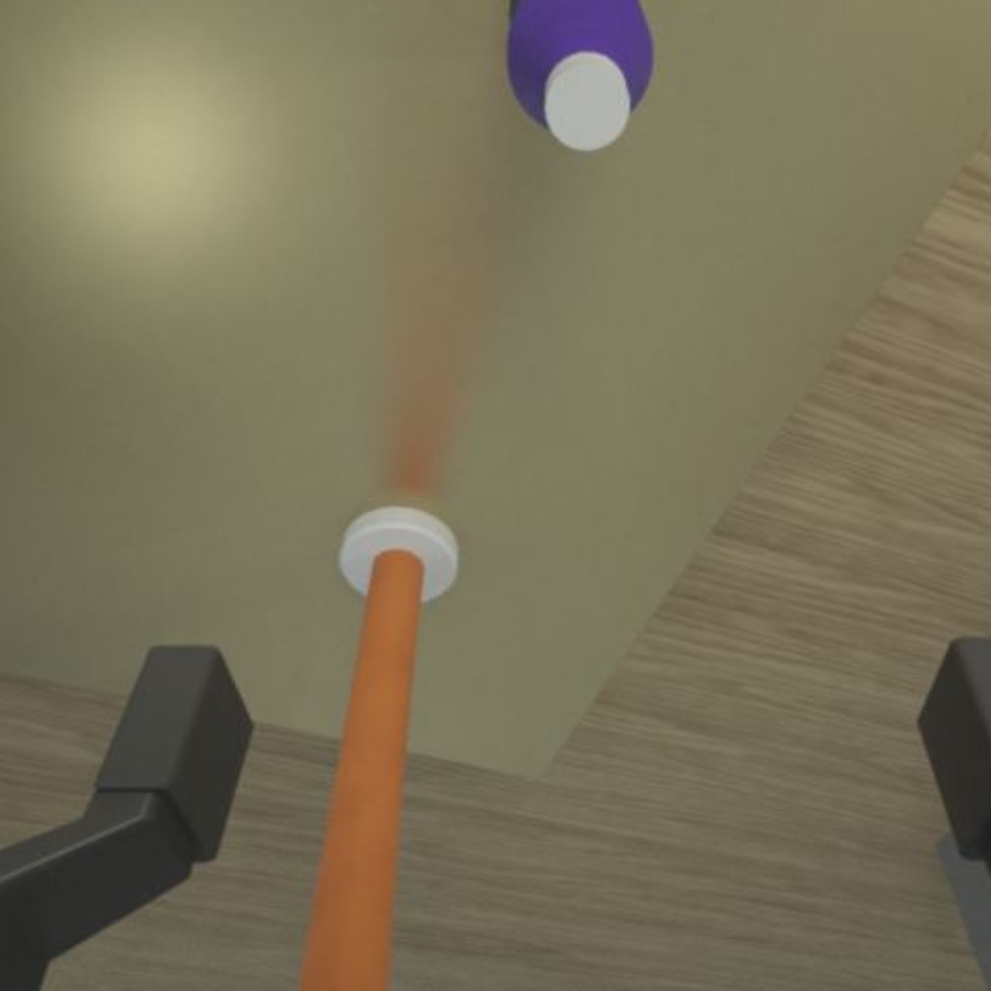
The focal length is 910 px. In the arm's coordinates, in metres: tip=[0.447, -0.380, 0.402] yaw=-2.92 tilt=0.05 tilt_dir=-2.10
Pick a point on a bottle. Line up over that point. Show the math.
Bottle: pixel (579, 65)
Going straight down, the gripper lands at: (542, 30)
Error right in the image ≈ 0.012 m
Error up in the image ≈ -0.002 m
Image right, in the arm's axes = (cos(yaw), sin(yaw)) = (cos(-2.92), sin(-2.92)) = (-0.976, -0.220)
Image up, in the arm's axes = (-sin(yaw), cos(yaw)) = (0.220, -0.976)
Move = error right · image right + error up · image up = 0.012 · (-0.976, -0.220) + (-0.002) · (0.220, -0.976) = (-0.012, -0.001) m
Target = tip + move = (0.447, -0.380) + (-0.012, -0.001) = (0.435, -0.381) m
Length of the move = √((-0.012)² + (-0.001)²) = 0.012 m
Lined up before the move (within 0.02 m)? 0.012 < 0.02, so yes
